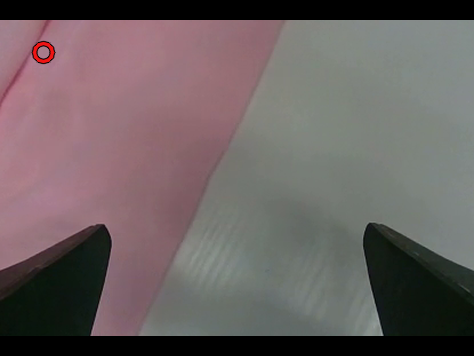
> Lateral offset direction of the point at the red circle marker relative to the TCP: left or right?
Left
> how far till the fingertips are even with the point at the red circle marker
11.1 centimetres
